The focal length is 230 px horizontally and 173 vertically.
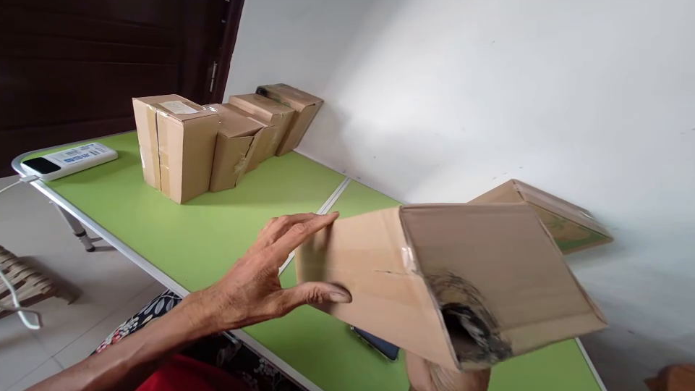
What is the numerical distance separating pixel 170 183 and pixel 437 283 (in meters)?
0.447

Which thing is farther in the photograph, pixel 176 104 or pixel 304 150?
pixel 304 150

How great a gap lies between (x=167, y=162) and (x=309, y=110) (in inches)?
16.26

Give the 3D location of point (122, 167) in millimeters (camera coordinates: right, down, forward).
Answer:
(-510, -76, 413)

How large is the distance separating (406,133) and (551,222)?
38.2 centimetres

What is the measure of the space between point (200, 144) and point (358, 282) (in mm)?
342

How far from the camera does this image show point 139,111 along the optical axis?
0.274 meters

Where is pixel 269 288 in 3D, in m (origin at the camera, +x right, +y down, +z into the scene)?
(-0.071, 0.109, 0.215)

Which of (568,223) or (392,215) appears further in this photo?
(568,223)

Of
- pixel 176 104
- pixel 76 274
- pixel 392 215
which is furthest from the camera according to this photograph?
pixel 76 274

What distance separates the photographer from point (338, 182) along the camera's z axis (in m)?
0.745

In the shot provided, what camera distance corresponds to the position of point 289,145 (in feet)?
2.283

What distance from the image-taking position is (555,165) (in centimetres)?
69.2

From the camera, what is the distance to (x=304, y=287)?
0.224m

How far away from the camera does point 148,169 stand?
0.378 meters

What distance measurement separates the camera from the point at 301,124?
2.087 feet

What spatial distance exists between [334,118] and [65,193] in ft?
2.311

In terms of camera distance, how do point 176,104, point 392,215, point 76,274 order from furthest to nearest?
1. point 76,274
2. point 176,104
3. point 392,215

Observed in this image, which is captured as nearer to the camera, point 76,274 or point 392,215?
point 392,215

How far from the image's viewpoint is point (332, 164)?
2.659 feet

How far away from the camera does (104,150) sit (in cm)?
37.9

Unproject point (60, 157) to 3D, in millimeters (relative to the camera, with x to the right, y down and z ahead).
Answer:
(-570, -90, 322)

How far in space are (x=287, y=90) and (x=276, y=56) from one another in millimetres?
156
